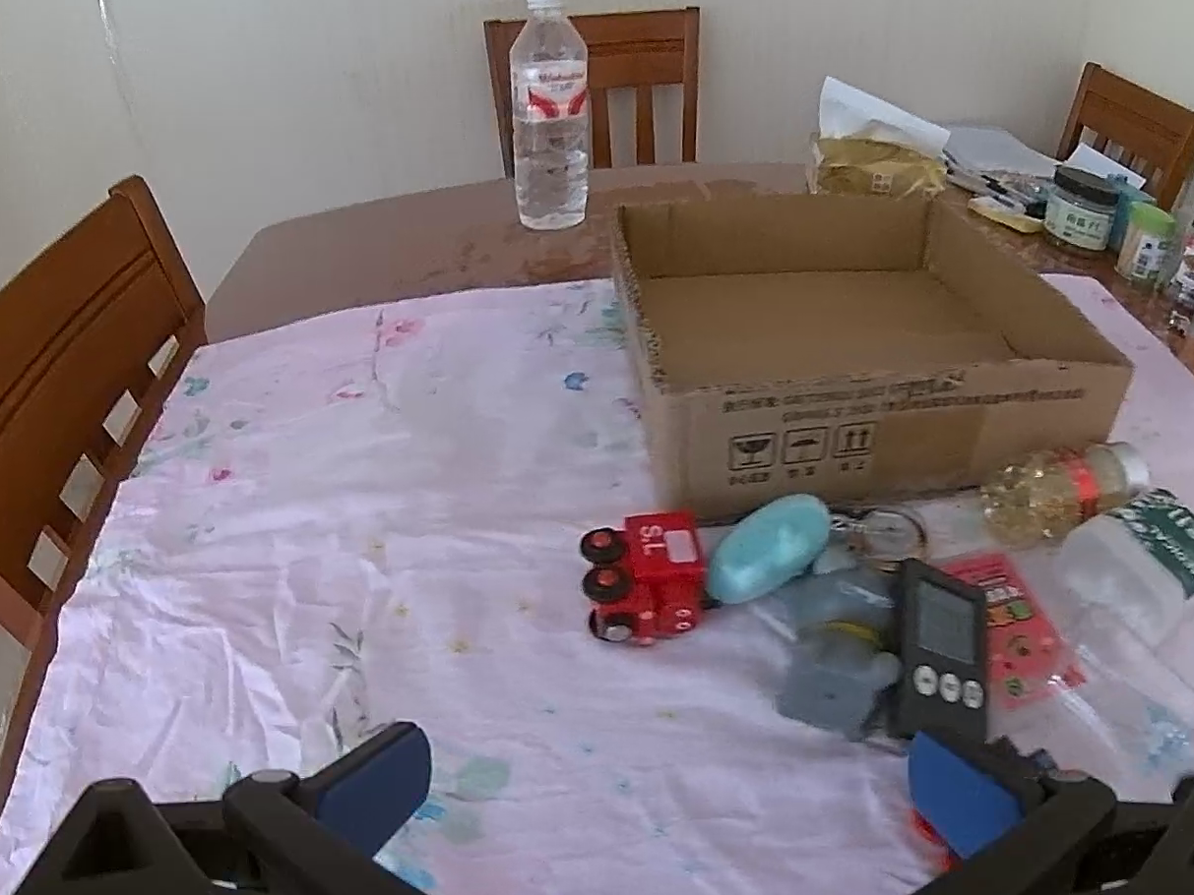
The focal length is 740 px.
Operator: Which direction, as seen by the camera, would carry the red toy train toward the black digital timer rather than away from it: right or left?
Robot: Right
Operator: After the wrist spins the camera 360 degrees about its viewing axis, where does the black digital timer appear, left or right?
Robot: Right
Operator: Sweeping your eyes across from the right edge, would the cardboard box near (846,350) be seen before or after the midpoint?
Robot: Before
